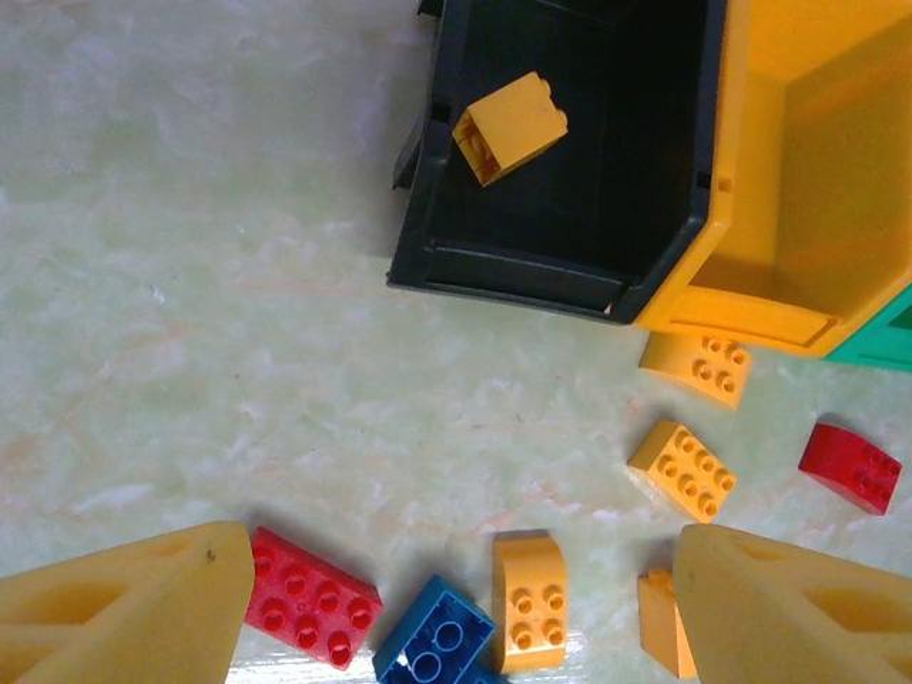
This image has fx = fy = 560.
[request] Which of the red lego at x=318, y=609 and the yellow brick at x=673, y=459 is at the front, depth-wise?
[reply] Looks like the red lego.
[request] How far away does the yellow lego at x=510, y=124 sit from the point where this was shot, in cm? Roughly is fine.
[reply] Looks like 25 cm.
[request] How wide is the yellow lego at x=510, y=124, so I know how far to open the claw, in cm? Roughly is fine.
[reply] About 3 cm.
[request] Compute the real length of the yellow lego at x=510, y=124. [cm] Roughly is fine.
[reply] Estimated 5 cm.
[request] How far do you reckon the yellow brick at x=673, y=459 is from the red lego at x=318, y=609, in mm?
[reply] Somewhere around 185 mm.
